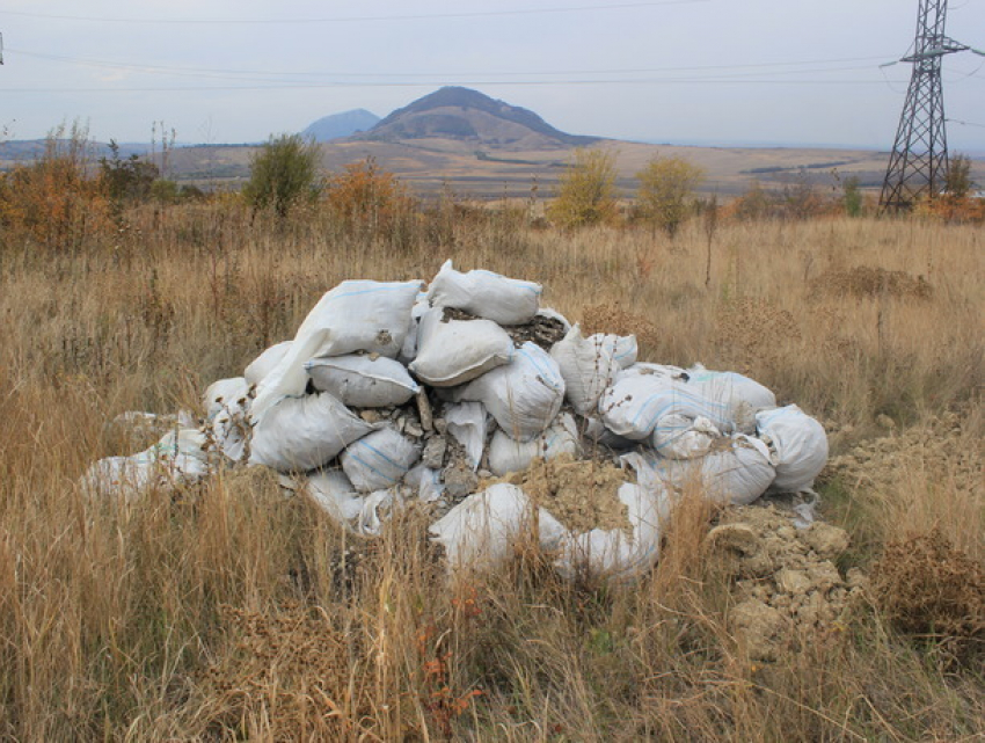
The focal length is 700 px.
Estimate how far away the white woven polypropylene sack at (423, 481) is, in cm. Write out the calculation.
Edge pixels: (403, 483), (443, 484)
True size ≈ 16.2 cm
Size in pixels = √((443 − 403)² + (484 − 483)²) = 40 px
Distance = focal length × true size / size in pixels = 700 × 16.2 / 40 = 283.5 cm
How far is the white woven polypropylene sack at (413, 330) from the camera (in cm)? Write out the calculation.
Edge pixels: (426, 291), (404, 364)
True size ≈ 36.8 cm
Size in pixels = √((426 − 404)² + (364 − 291)²) = 76 px
Distance = focal length × true size / size in pixels = 700 × 36.8 / 76 = 338.9 cm
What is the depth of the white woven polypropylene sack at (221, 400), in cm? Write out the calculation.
Edge pixels: (203, 406), (247, 382)
True size ≈ 25.3 cm
Size in pixels = √((247 − 203)² + (406 − 382)²) = 50 px
Distance = focal length × true size / size in pixels = 700 × 25.3 / 50 = 354.2 cm
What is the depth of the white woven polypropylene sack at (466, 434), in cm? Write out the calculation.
Edge pixels: (475, 402), (475, 470)
True size ≈ 29.9 cm
Size in pixels = 470 − 402 = 68 px
Distance = focal length × true size / size in pixels = 700 × 29.9 / 68 = 307.8 cm
